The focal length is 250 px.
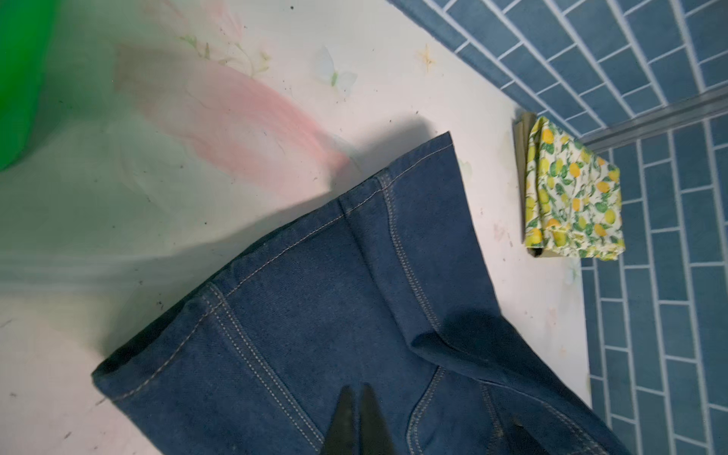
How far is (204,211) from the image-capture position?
17.1 cm

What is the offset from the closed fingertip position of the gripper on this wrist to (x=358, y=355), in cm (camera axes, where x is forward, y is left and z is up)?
(11.5, 0.0, -4.2)

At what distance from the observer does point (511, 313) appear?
0.362m

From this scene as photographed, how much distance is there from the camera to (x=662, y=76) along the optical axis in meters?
0.406

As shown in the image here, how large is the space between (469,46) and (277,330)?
0.422 metres

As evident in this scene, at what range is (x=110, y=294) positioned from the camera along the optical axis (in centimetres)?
14.3

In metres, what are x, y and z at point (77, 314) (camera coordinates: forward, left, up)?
(0.135, 0.150, -0.039)

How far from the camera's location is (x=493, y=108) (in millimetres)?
390

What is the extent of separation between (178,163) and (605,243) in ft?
1.964

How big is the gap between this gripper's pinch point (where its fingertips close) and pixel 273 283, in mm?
106

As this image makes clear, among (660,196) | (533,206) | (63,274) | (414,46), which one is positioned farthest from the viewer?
(660,196)

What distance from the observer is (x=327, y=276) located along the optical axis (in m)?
0.202

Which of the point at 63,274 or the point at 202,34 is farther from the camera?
the point at 202,34

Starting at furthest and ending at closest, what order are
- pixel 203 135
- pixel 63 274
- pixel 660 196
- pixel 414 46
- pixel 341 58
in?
pixel 660 196
pixel 414 46
pixel 341 58
pixel 203 135
pixel 63 274

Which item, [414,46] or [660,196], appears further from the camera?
[660,196]

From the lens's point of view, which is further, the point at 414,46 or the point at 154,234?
the point at 414,46

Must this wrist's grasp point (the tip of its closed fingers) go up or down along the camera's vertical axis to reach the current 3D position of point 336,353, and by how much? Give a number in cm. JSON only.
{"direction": "down", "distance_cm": 3.6}

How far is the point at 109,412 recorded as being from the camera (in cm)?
13.8

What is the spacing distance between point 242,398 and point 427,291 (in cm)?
17.4

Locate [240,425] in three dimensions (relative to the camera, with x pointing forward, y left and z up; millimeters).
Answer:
(160, 74, -112)

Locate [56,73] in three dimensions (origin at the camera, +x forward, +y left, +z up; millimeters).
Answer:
(139, 165, 84)

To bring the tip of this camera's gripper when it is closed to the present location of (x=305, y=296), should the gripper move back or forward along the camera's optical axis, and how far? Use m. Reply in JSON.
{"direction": "forward", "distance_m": 0.096}

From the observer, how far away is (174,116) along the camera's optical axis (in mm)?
166

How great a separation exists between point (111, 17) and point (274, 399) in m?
0.245

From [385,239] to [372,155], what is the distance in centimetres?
8.1

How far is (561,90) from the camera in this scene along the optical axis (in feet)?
1.434

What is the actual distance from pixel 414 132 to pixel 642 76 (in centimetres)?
42.9
